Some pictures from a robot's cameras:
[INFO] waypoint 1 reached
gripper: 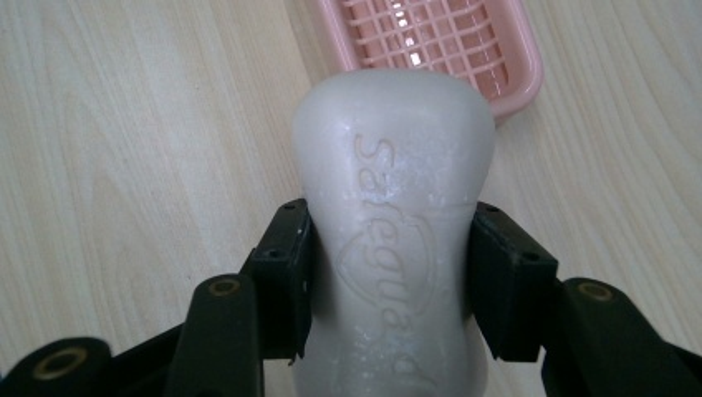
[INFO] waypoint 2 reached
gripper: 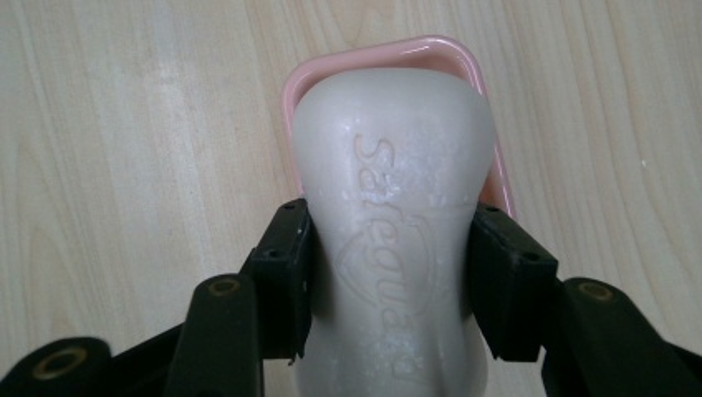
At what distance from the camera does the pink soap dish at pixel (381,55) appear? Its depth is about 14.7 cm.
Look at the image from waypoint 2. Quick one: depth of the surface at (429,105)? Somewhere near 6.7 cm.
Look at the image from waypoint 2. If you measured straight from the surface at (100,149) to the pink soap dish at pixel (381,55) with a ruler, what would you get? Roughly 14.2 cm in a straight line.
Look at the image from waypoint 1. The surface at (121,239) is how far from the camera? Somewhere near 17.4 cm.
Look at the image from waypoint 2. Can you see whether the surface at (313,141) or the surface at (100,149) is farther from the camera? The surface at (100,149) lies farther out.
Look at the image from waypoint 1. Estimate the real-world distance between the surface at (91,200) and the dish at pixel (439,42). My estimate is 18.6 cm.
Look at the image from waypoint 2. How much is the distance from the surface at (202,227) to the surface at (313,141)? approx 12.3 cm
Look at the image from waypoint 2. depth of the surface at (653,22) Estimated at 18.7 cm.
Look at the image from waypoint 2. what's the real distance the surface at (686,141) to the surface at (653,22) Somewhere around 6.5 cm.
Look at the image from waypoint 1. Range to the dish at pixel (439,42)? Looks like 17.4 cm.
